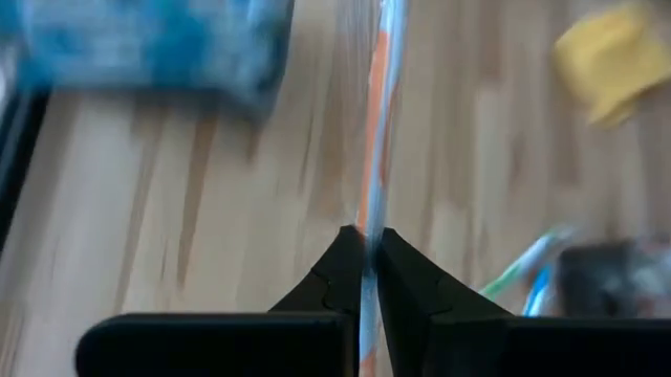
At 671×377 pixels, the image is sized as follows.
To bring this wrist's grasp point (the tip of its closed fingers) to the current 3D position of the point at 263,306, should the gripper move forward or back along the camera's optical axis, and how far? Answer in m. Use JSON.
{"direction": "forward", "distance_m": 0.186}

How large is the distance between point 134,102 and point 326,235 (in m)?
0.213

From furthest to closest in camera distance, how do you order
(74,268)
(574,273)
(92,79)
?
(574,273) → (74,268) → (92,79)

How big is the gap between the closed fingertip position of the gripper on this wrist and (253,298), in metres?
0.216

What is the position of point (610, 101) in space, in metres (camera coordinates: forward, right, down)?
(0.390, 0.317, -0.105)

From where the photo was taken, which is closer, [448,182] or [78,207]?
[78,207]

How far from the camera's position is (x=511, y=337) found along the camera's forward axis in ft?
0.115

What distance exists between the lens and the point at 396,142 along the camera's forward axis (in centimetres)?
34.8

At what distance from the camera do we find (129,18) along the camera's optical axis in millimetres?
248

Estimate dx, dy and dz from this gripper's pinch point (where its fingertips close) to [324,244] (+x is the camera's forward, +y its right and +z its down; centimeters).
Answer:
(20.6, -2.2, 3.0)

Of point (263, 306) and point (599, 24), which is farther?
point (599, 24)

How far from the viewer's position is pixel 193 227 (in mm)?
297

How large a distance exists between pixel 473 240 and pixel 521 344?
33.1 centimetres

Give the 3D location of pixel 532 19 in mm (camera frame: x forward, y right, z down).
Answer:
(413, 239, -212)

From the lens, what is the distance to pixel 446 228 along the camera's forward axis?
1.115ft

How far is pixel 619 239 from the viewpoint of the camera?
0.373 m

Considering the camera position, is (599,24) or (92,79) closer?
(92,79)

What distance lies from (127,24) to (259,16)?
0.103 metres

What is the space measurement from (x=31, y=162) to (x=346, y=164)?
10.64 inches

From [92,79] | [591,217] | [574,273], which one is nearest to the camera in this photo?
[92,79]

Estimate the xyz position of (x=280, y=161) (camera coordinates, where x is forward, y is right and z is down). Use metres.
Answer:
(0.322, -0.054, -0.028)

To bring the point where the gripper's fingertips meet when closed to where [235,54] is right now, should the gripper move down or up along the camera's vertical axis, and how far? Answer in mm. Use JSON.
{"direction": "up", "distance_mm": 137}

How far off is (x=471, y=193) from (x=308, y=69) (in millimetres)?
210

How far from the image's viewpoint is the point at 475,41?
0.391 meters

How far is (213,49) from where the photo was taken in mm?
285

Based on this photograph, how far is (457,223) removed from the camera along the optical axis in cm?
34.3

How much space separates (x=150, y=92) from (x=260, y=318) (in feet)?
1.102
